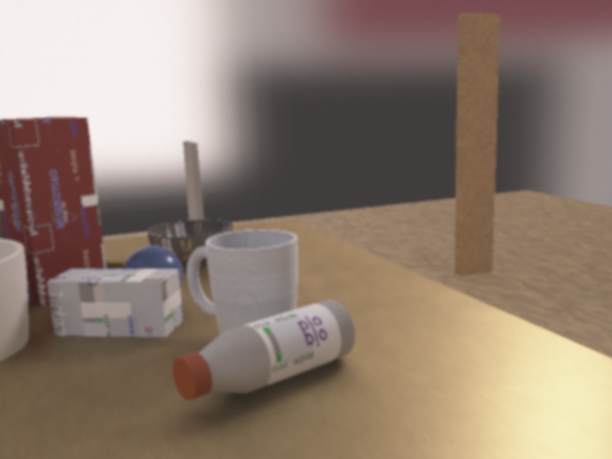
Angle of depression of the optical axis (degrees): 12
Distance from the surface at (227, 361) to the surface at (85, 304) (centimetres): 20.8
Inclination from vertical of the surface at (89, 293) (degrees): 0
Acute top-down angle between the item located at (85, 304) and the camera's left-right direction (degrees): 10
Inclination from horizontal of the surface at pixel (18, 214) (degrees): 90
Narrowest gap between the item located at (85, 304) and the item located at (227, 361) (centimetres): 11.7
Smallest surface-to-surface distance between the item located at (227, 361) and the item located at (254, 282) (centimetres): 1.9
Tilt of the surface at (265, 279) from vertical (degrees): 3
